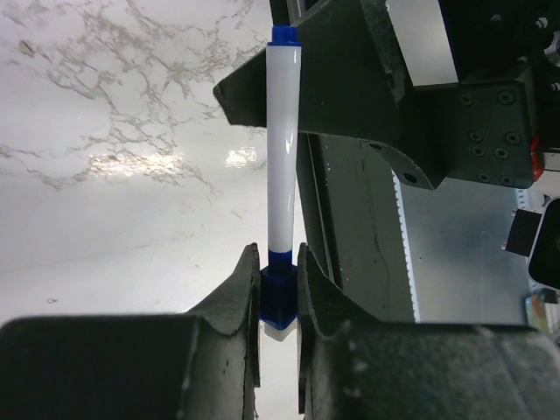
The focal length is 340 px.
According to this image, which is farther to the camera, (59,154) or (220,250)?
(220,250)

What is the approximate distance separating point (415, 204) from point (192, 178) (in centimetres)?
31.7

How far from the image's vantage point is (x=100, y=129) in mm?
276

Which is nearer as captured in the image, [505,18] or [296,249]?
[505,18]

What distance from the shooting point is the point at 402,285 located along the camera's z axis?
17.81 inches

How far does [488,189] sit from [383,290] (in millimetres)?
314

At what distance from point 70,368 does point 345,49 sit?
12.0cm

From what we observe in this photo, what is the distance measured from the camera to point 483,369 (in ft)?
0.102

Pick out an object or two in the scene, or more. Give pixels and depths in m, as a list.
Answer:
- blue-capped white marker [282,149]: 0.107 m

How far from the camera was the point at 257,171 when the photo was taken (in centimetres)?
35.3

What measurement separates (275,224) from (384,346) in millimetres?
86

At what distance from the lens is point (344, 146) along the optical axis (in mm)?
416

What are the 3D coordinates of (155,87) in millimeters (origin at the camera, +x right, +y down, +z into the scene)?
(-115, -110, 303)

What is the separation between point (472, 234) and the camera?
0.555 m

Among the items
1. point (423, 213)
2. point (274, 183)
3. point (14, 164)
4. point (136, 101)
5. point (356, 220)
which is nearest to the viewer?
point (274, 183)

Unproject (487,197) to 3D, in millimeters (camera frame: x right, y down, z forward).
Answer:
(351, -24, 590)

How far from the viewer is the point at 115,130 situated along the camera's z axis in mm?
282

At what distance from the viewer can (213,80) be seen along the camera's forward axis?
0.333 meters
